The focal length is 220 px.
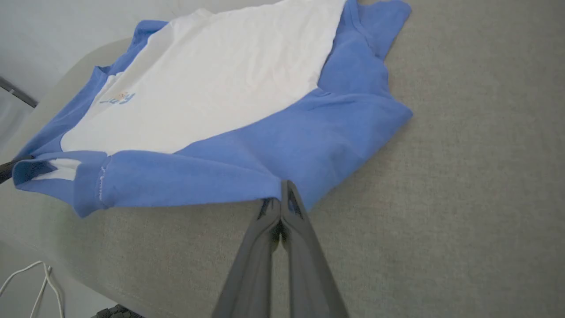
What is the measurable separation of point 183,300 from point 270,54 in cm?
28.5

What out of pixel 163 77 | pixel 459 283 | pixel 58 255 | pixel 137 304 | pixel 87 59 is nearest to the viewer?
pixel 459 283

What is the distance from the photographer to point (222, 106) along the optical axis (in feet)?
0.85

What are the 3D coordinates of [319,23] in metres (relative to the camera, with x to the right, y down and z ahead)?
(0.051, -0.183, 0.291)

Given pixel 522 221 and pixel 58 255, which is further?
pixel 58 255

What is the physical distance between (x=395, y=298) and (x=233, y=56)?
0.33 m

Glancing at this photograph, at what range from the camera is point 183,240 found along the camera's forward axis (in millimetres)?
204

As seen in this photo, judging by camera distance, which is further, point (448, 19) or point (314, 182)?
point (448, 19)

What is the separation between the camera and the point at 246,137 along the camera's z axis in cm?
21.8

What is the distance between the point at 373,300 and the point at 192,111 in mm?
261

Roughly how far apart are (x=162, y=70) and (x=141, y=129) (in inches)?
4.82

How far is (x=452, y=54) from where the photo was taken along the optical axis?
0.22 m

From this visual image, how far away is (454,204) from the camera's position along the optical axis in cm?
15.5

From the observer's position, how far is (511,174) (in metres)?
0.15

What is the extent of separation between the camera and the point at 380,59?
9.38 inches

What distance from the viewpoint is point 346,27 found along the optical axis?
0.28 meters

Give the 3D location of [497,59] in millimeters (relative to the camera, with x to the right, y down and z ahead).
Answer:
(216, -99, 207)
